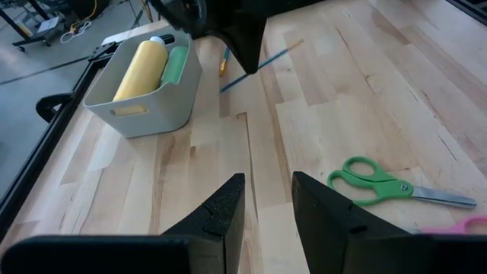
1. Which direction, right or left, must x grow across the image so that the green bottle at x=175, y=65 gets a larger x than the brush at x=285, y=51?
left
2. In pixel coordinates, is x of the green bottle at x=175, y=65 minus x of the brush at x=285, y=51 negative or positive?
negative
